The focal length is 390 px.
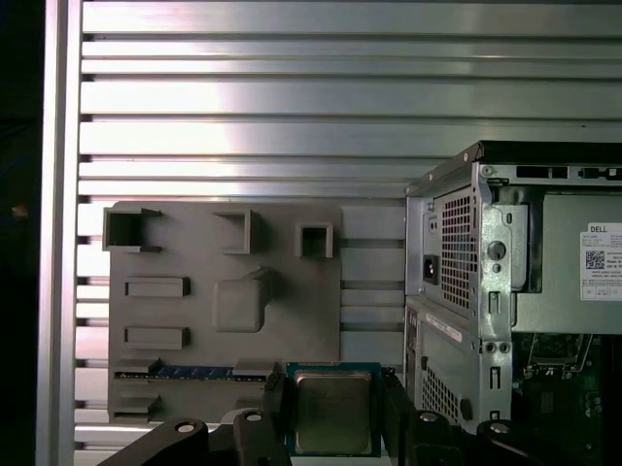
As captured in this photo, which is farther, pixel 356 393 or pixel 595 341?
pixel 595 341

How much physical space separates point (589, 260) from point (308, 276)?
22.0 centimetres

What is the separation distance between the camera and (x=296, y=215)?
0.364m

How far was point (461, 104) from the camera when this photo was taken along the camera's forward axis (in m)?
0.369

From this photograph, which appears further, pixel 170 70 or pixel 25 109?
pixel 25 109

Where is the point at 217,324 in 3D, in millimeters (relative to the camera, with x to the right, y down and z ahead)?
(-54, 50, 222)

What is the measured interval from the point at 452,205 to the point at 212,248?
0.215 meters

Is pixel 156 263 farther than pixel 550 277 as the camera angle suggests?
Yes

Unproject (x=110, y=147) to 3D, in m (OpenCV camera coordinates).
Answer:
(-0.197, -0.089, 0.373)

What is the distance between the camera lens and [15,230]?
1214 mm

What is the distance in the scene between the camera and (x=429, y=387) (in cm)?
28.0

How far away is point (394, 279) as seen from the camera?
365mm

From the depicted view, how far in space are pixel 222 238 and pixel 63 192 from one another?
0.546ft

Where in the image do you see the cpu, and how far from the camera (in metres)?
(333, 410), 0.144 metres

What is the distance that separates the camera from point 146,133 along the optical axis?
14.67 inches

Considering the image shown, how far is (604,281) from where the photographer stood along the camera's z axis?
20.8 cm

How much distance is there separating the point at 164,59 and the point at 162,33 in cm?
2.6

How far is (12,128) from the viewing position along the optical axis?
122.3 cm
